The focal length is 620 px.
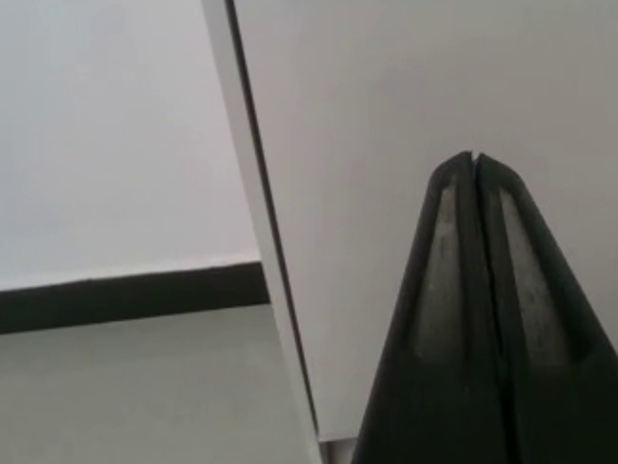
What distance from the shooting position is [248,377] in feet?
2.37

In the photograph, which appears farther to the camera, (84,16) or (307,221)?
(84,16)

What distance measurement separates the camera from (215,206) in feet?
2.27

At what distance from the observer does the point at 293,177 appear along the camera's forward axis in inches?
11.58

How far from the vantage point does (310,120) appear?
273mm

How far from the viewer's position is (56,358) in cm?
77.0

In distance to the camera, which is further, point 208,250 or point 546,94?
point 208,250

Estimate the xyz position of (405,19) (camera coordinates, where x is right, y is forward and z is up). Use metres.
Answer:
(0.039, 0.242, 0.085)

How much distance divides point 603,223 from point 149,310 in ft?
1.88

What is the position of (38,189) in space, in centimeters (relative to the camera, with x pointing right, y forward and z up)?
(-25.8, 66.4, 4.3)

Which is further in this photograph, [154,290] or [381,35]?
[154,290]

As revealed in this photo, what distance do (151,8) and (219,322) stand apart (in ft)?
1.25

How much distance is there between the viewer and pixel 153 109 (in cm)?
60.3

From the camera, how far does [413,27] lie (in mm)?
245

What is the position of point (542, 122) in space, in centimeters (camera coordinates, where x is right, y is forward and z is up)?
(11.3, 28.6, 5.3)

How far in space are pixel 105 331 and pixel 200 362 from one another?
12.5 centimetres

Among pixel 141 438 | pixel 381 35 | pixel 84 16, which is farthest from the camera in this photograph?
pixel 141 438

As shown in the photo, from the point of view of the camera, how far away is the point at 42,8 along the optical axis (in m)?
0.53

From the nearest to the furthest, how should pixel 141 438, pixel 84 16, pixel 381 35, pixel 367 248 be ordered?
pixel 381 35 < pixel 367 248 < pixel 84 16 < pixel 141 438

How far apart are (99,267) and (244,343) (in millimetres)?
179

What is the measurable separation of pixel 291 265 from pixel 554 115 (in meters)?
0.15

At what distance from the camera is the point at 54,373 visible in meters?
0.76

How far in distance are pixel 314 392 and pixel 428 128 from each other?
0.22 metres
